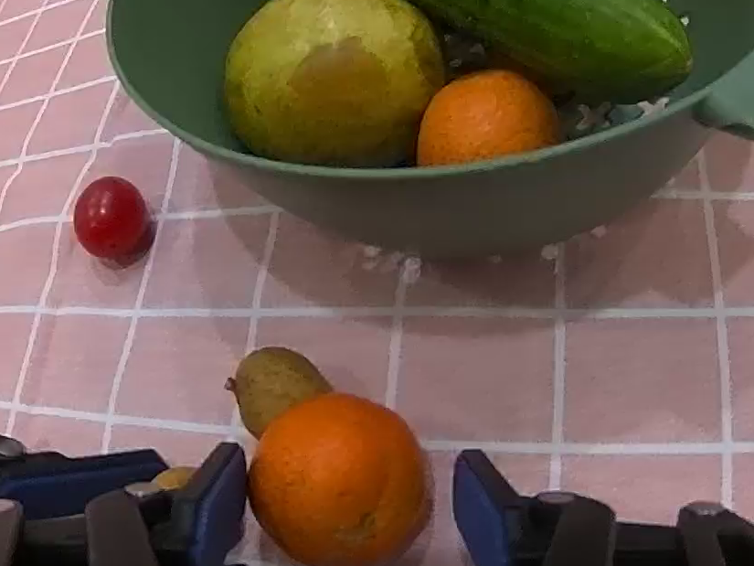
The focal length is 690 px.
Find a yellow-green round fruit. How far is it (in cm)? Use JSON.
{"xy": [334, 72], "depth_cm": 17.5}
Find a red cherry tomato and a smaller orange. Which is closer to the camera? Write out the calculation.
Red cherry tomato: at (111, 217), depth ≈ 22.6 cm
Smaller orange: at (491, 113), depth ≈ 16.7 cm
Compare the depths: 16.7 < 22.6
Closer: smaller orange
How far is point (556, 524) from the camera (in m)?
0.096
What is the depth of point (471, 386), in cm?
18.6
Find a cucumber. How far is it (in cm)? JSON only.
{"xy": [598, 38], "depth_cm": 14.6}
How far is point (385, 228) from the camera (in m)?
0.153
